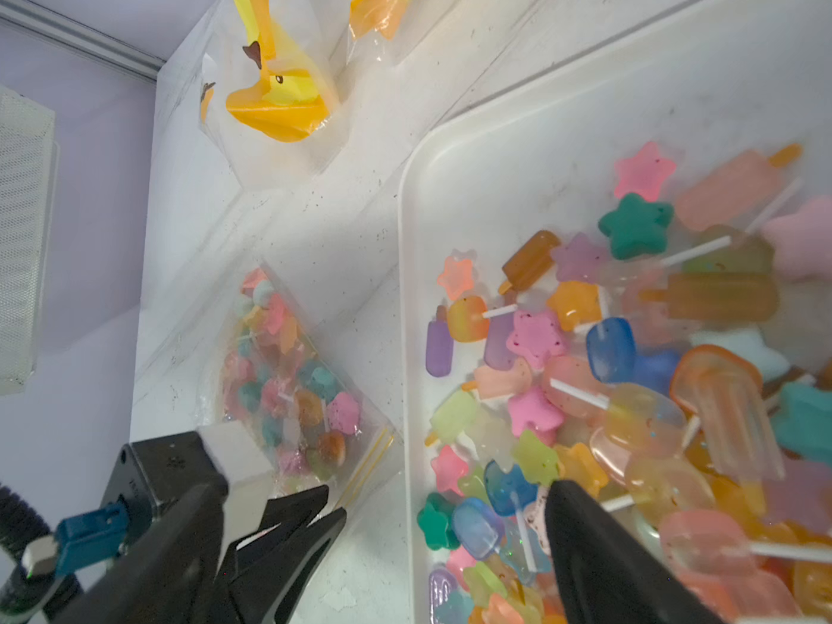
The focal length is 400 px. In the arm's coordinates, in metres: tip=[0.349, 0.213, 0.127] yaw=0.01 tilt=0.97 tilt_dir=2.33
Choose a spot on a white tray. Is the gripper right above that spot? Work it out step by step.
White tray: at (812, 57)
Going straight down, the gripper lands at: (544, 447)
Offset right in the picture ≈ 0.089 m
Offset up in the picture ≈ 0.120 m
Picture right, in the arm's axes = (cos(yaw), sin(yaw)) = (cos(0.01), sin(0.01)) = (1.000, 0.010)
Picture up, in the arm's axes = (-sin(yaw), cos(yaw)) = (-0.010, 1.000)
Move = offset right × picture right + offset up × picture up = 0.089 × (1.000, 0.010) + 0.120 × (-0.010, 1.000) = (0.088, 0.121) m
New position = tip + move = (0.349, 0.213) + (0.088, 0.121) = (0.437, 0.334) m
Distance to move = √(0.088² + 0.121²) = 0.150 m
Lined up (within 0.02 m)? 0.150 ≥ 0.02, so no
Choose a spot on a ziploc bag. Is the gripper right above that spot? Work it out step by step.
Ziploc bag: at (328, 439)
Going straight down, the gripper lands at: (544, 447)
Offset right in the picture ≈ -0.146 m
Offset up in the picture ≈ -0.018 m
Picture right, in the arm's axes = (cos(yaw), sin(yaw)) = (cos(0.01), sin(0.01)) = (1.000, 0.010)
Picture up, in the arm's axes = (-sin(yaw), cos(yaw)) = (-0.010, 1.000)
Move = offset right × picture right + offset up × picture up = -0.146 × (1.000, 0.010) + (-0.018) × (-0.010, 1.000) = (-0.146, -0.019) m
New position = tip + move = (0.349, 0.213) + (-0.146, -0.019) = (0.203, 0.194) m
Distance to move = √((-0.146)² + (-0.019)²) = 0.147 m
Lined up (within 0.02 m)? 0.147 ≥ 0.02, so no
